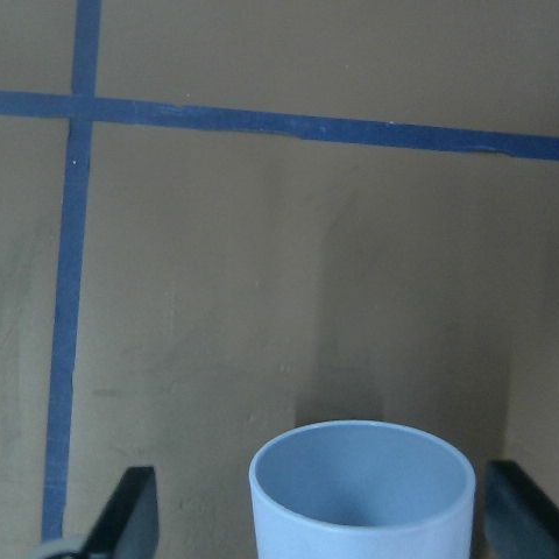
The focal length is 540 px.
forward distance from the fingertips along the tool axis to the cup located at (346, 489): 6.6 cm
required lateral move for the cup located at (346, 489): right
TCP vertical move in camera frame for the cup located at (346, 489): down
